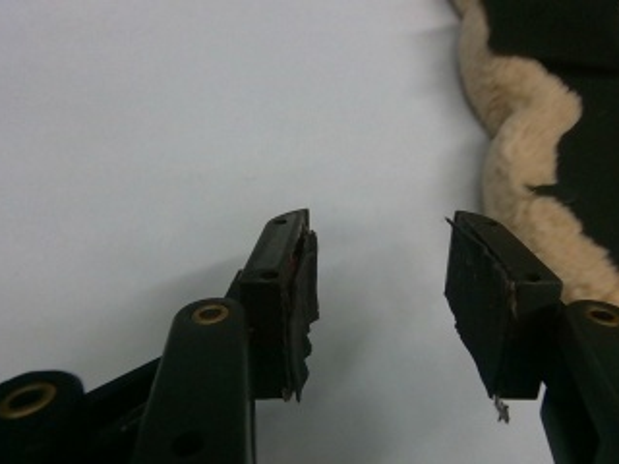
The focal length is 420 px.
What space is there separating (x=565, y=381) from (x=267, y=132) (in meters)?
0.140

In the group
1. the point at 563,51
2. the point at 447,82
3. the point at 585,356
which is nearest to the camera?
the point at 585,356

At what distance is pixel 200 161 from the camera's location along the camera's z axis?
6.39 inches

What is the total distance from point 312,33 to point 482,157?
105 mm

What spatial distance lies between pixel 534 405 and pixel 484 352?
66mm

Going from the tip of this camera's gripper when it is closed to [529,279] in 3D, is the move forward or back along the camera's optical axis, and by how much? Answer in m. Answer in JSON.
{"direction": "back", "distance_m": 0.038}

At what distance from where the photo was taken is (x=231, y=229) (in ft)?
0.488

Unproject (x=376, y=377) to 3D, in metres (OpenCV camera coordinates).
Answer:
(0.020, 0.045, 0.127)

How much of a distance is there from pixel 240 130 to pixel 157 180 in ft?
0.127

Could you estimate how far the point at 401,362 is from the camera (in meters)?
0.130

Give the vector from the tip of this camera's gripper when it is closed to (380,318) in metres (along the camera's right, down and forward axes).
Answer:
(0.005, 0.026, 0.026)

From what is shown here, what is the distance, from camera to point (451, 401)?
0.410ft

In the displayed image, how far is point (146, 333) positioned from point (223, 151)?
73 millimetres

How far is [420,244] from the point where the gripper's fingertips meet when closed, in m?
0.048

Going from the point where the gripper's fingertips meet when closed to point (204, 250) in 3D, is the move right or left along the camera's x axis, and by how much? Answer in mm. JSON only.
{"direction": "left", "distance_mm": 54}

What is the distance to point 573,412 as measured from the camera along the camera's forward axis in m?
0.061

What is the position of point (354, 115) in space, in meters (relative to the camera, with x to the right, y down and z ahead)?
(0.020, -0.051, 0.184)

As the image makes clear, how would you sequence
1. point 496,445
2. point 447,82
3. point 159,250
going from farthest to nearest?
point 447,82, point 159,250, point 496,445

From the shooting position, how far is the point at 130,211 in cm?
14.8

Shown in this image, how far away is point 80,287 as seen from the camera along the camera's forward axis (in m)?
0.133

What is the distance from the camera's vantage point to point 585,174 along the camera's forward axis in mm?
143

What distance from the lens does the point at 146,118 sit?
170 millimetres

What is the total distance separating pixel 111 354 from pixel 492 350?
103mm

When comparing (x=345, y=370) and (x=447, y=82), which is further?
(x=447, y=82)

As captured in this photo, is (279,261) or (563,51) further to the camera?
(563,51)

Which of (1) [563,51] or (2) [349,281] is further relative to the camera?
(1) [563,51]

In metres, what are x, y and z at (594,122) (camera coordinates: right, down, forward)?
(0.112, -0.043, 0.156)
